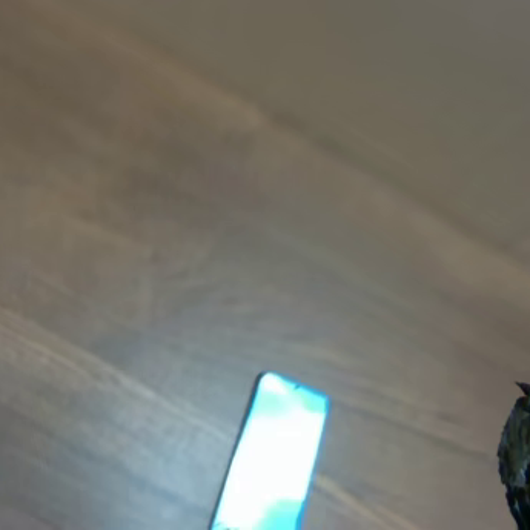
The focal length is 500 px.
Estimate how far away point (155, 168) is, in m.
0.56
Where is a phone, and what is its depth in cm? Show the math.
Location: (274, 461)
Opposite edges: (235, 448), (312, 472)
Size in the image = √((312 - 235)² + (472 - 448)²) = 81 px
True size ≈ 7.8 cm
Depth = focal length × true size / size in the image = 500 × 7.8 / 81 = 48.1 cm
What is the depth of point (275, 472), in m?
0.46
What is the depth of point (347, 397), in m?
0.52
